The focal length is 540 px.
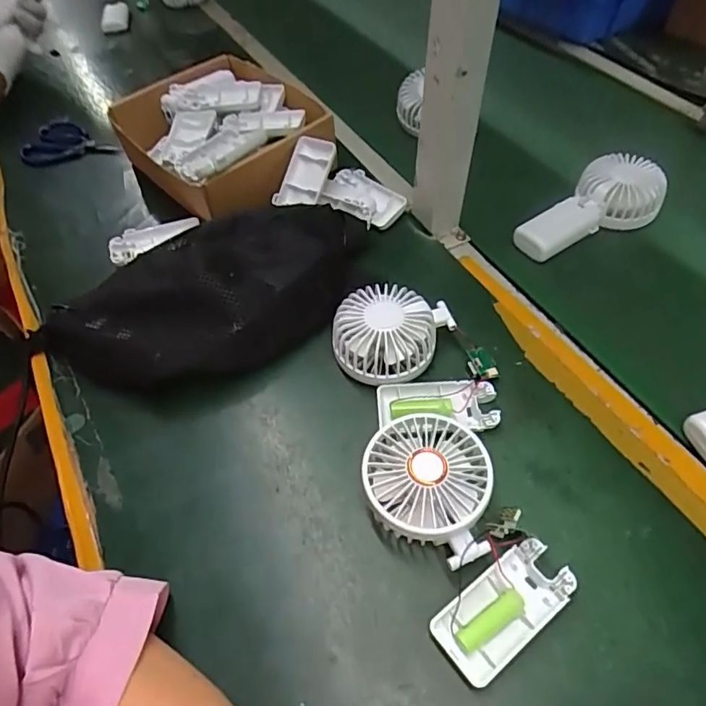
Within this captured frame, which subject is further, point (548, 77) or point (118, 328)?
point (548, 77)

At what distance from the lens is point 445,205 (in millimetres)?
549

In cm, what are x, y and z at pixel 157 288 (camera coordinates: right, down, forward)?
(-16.1, -5.3, 44.2)

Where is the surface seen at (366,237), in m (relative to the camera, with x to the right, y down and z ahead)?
(0.014, -0.119, 0.553)

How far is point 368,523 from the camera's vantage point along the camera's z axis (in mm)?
391

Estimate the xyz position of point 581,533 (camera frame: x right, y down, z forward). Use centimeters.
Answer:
(16.2, 12.8, 38.1)

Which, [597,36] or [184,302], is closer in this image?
[184,302]

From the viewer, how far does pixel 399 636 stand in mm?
345

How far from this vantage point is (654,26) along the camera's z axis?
0.964 metres

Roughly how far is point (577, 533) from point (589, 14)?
2.594ft

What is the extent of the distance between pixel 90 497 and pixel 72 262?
281 millimetres

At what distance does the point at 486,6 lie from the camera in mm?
384

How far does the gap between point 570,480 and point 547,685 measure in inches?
5.47

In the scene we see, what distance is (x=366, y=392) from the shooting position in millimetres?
460

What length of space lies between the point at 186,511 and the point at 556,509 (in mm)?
273

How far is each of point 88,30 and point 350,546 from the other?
1.012 metres

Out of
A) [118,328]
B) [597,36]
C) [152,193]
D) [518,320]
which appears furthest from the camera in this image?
[597,36]

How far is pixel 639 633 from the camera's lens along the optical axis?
34.3 centimetres

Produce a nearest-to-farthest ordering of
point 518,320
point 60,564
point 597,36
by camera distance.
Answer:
point 60,564
point 518,320
point 597,36

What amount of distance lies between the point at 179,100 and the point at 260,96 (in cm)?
10.6

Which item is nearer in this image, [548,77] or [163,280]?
[163,280]

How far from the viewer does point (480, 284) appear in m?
0.525

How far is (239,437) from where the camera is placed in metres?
0.433
